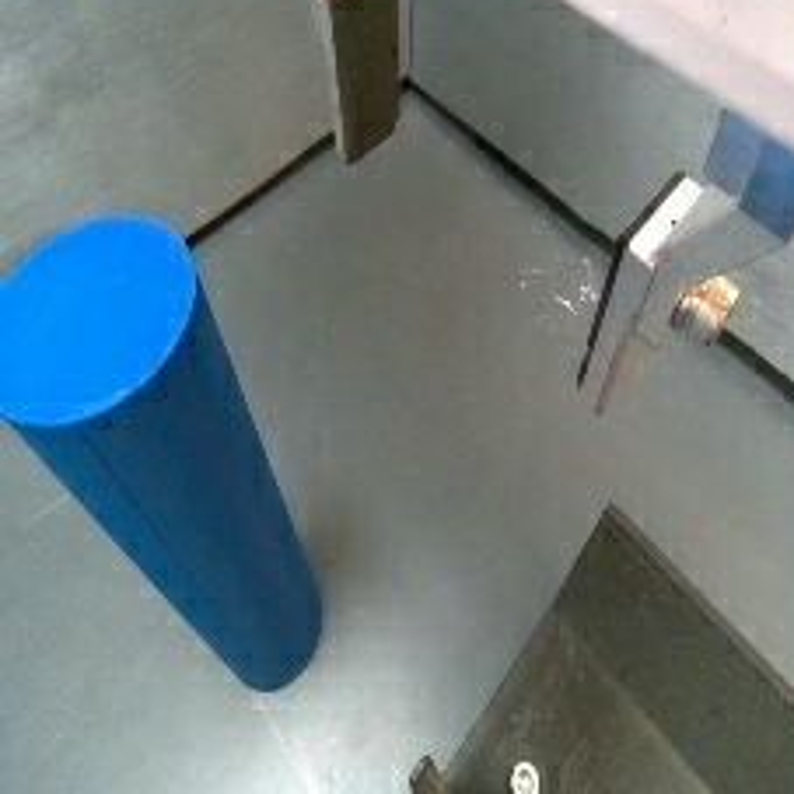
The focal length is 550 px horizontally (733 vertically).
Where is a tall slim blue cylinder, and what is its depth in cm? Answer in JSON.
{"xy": [117, 369], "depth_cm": 9.8}
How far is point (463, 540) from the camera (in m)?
0.240
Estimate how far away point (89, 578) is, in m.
0.231
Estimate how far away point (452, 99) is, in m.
0.375
